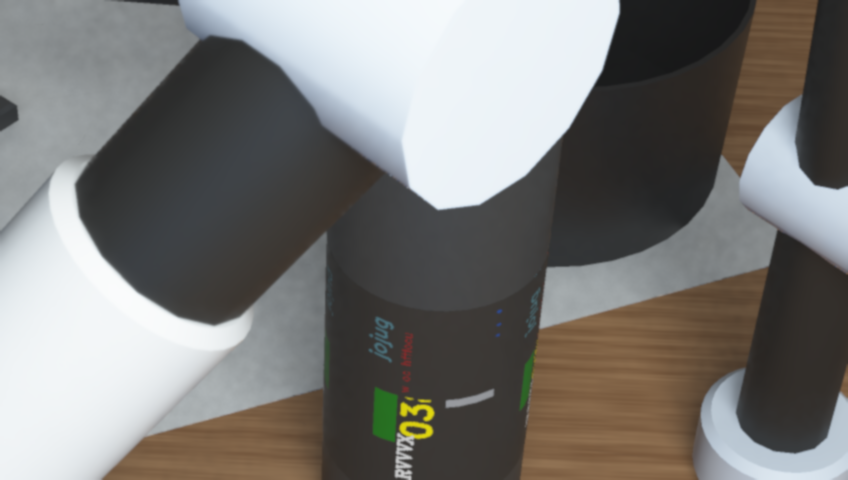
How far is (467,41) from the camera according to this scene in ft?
1.110

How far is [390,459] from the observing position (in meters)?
0.835

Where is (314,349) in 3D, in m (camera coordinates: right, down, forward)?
(-0.052, 0.052, 0.968)

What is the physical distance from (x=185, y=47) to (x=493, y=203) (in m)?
0.432

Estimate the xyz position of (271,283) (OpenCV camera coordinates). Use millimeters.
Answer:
(-29, 8, 393)

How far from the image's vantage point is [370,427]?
82.8cm

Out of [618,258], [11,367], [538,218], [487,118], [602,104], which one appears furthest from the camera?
[618,258]

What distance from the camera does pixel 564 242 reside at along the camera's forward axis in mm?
1005

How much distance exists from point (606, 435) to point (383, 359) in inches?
6.99

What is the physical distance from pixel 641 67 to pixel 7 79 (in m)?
0.347

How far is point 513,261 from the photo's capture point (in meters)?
0.768

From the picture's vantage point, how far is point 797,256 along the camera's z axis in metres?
0.817

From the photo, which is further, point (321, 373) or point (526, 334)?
point (321, 373)

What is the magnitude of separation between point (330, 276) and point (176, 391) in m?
0.406

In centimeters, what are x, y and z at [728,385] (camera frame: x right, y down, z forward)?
(13.7, 6.5, 91.7)

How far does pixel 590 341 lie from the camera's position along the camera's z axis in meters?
0.982

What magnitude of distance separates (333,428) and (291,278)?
0.162 metres

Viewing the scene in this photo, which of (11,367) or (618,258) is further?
(618,258)

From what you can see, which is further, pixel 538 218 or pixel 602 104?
pixel 602 104

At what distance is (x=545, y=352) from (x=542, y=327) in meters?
0.016

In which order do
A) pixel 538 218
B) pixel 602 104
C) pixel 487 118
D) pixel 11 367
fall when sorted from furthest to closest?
pixel 602 104 → pixel 538 218 → pixel 11 367 → pixel 487 118

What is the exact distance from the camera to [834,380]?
2.831 ft

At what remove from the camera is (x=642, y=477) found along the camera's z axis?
36.25 inches
